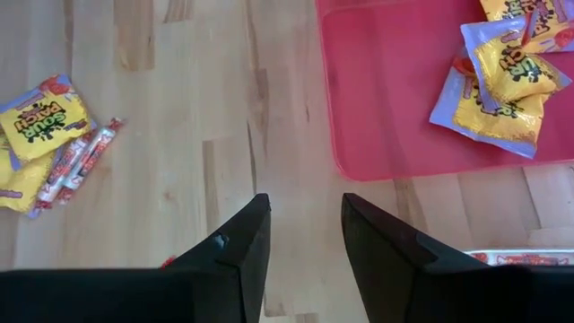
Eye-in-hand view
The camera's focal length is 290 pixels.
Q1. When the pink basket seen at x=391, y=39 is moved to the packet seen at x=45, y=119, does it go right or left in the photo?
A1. Left.

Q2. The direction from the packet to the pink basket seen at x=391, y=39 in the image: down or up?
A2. Up.

